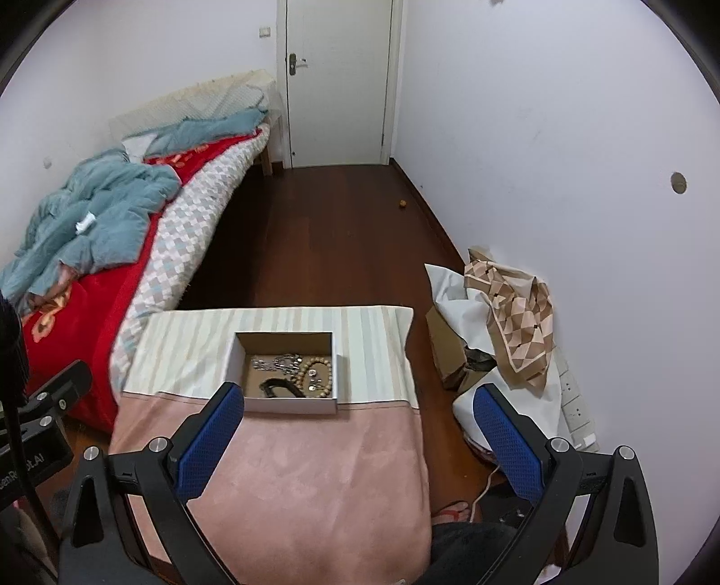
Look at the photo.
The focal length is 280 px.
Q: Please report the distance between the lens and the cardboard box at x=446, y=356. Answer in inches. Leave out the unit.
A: 34.4
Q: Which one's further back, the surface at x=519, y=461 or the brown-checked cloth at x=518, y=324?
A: brown-checked cloth at x=518, y=324
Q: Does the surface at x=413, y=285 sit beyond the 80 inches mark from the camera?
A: no
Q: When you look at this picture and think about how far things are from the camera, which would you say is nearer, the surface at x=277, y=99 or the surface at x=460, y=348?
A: surface at x=460, y=348
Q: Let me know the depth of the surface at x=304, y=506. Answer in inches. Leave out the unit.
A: 12.9
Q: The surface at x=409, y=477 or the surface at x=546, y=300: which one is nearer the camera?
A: surface at x=409, y=477
